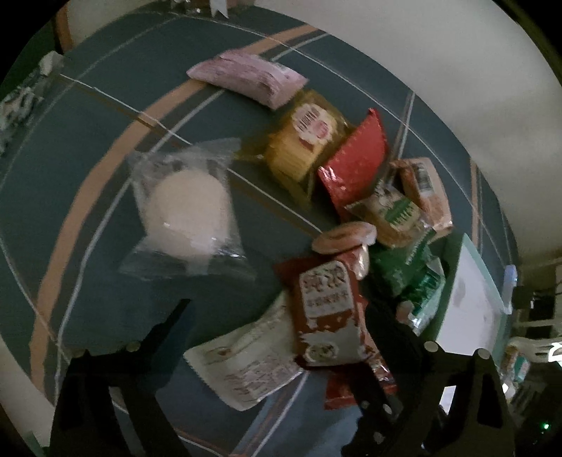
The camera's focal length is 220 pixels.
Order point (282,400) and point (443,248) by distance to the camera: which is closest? point (282,400)
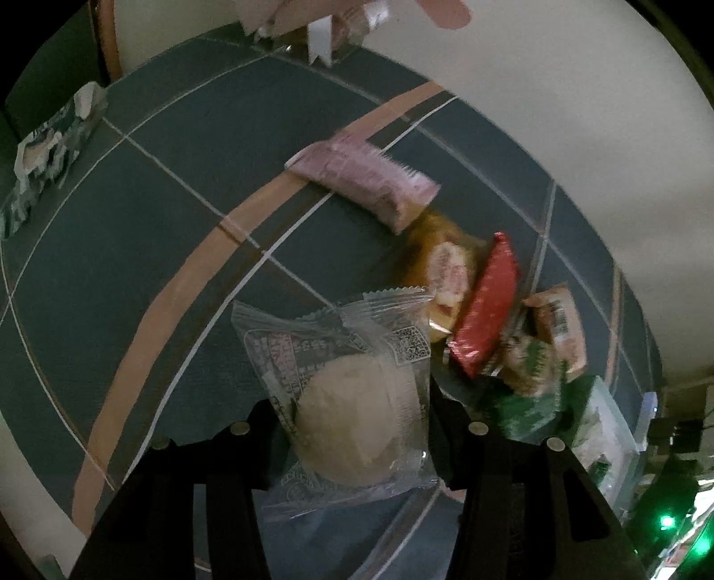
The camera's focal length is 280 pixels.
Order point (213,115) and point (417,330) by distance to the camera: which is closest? point (417,330)
